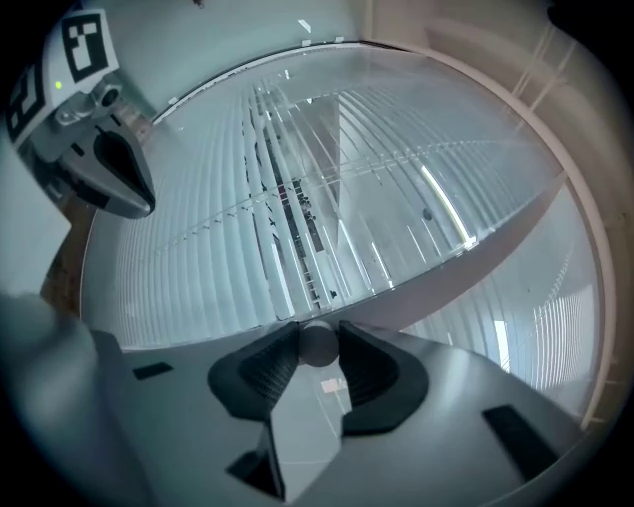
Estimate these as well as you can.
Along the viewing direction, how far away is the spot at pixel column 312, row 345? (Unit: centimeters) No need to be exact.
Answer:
11
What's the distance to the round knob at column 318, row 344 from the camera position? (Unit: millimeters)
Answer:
107
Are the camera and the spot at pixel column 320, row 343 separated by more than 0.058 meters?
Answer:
Yes.
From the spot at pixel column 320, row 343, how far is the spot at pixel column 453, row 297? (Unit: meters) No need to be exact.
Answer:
0.12
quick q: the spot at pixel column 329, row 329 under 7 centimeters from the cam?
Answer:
No.
